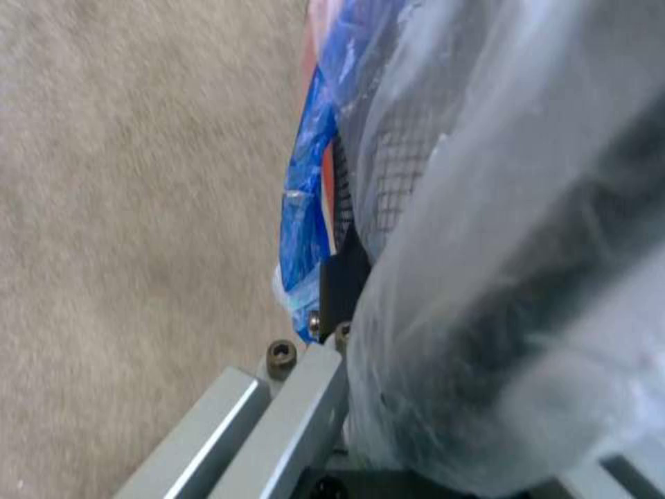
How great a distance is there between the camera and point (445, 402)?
0.213 feet

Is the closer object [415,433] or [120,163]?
[415,433]

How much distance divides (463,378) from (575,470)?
0.95 inches

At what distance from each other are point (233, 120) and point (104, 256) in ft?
0.51

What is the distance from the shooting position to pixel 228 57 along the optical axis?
1.103ft

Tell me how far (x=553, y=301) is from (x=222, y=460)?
68 millimetres

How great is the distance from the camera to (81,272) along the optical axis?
1.015 ft

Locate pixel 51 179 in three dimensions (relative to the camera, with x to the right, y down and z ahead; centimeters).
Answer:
(-24.3, -4.6, 29.2)

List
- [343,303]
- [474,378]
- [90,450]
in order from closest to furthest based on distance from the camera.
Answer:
[474,378], [343,303], [90,450]

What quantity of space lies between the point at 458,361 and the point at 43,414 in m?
0.40

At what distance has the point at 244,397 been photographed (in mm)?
79

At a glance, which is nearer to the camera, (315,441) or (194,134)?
(315,441)

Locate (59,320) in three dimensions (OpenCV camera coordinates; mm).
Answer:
(-249, 49, 308)

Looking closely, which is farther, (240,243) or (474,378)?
(240,243)

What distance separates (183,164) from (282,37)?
0.14 metres

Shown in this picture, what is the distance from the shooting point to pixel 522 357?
5.6cm

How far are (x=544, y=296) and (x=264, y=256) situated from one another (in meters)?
0.34

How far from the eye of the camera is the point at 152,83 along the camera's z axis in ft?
1.03

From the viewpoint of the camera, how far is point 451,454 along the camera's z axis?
6.8cm

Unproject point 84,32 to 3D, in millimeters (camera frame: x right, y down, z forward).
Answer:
(-212, -141, 289)

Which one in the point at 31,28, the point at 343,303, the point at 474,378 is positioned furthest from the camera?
the point at 31,28

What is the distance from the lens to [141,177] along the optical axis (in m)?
0.32

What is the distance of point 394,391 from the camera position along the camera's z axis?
0.07m
